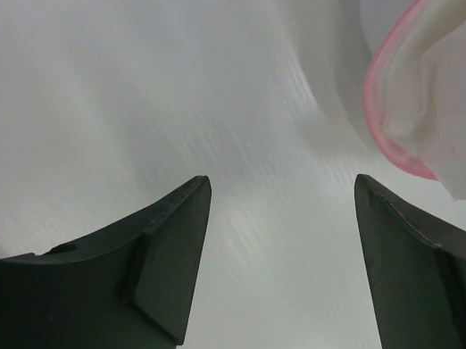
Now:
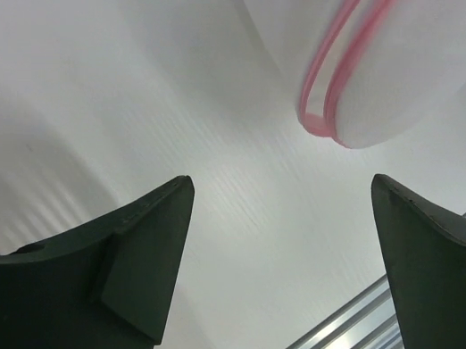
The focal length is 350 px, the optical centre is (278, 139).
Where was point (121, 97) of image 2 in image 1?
[44, 154]
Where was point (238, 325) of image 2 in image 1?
out of view
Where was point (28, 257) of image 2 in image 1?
on the gripper
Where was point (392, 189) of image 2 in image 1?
on the gripper
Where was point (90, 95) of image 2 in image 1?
[4, 150]
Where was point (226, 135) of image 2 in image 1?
hidden
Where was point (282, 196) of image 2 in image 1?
[242, 283]
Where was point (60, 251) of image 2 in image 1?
on the gripper
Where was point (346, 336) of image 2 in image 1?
out of view
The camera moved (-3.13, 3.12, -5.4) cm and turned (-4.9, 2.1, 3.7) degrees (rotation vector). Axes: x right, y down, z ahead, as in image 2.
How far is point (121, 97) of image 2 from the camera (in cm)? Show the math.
Match in image 1: (44, 154)
Lens distortion: small
With the camera's turn undone = (44, 154) rotated by (4.9, -2.1, -3.7) degrees = (26, 140)
Parallax in x = 26 - 121 = -95 px
Pixels from centre = 26 - 278 = -252 px
Depth = (focal length * move right - pixels from centre * move ahead) / parallax = (350 * (-3.13) - (-252) * (-5.4)) / (-95) = (-1095.5 - 1360.8) / (-95) = -2456.3 / (-95) = 25.9 cm
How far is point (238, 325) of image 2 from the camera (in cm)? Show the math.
Match in image 1: out of view, so can't triangulate
Depth by eye ~ 31.0 cm
